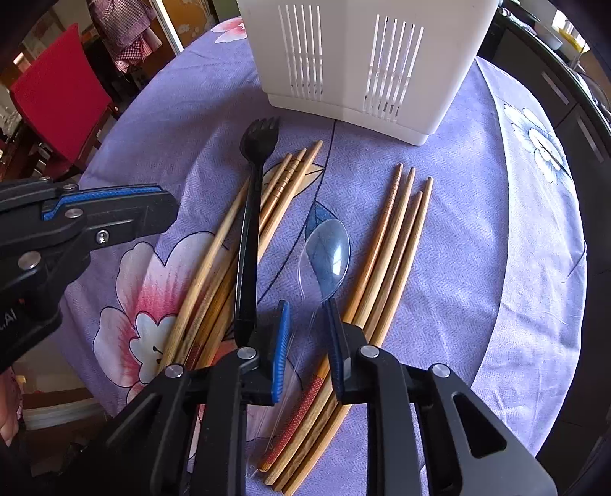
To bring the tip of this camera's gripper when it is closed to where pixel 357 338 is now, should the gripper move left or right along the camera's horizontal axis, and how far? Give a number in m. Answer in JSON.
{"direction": "right", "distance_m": 0.020}

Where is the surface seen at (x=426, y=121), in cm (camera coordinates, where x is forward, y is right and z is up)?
(12.1, 8.0, 8.5)

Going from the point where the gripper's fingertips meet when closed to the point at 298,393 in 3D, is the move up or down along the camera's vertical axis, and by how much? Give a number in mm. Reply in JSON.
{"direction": "down", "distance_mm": 45}

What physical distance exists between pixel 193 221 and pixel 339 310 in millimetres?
111

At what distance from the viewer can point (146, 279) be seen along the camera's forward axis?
13.9cm

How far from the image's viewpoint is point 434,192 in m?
0.14

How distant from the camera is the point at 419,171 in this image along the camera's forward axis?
14.5cm

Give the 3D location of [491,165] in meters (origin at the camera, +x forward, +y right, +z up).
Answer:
(0.143, 0.161, 0.074)

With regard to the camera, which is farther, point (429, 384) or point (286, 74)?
point (286, 74)

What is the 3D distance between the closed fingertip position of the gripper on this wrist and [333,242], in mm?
46

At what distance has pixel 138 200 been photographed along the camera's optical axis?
0.07 meters

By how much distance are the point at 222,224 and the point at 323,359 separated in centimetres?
10.0

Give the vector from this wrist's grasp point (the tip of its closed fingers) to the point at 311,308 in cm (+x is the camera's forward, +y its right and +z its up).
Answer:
(0.0, 0.3, 0.5)

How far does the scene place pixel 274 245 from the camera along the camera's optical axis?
0.14 meters

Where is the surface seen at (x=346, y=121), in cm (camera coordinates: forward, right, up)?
(15.9, 3.3, 10.0)

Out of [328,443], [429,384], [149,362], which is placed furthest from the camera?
[149,362]

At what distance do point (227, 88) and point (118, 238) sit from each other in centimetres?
19.9

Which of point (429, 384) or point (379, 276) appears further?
point (379, 276)

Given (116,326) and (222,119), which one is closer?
(116,326)

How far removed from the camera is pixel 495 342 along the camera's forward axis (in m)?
0.11

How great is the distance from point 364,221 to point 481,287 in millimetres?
93

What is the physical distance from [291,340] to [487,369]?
136 millimetres

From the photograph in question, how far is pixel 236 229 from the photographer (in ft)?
0.47

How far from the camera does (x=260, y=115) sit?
0.547ft

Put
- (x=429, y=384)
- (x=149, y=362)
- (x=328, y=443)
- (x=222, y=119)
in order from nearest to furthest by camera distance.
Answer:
(x=429, y=384), (x=328, y=443), (x=149, y=362), (x=222, y=119)

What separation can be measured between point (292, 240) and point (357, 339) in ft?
0.24

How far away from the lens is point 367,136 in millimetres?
155
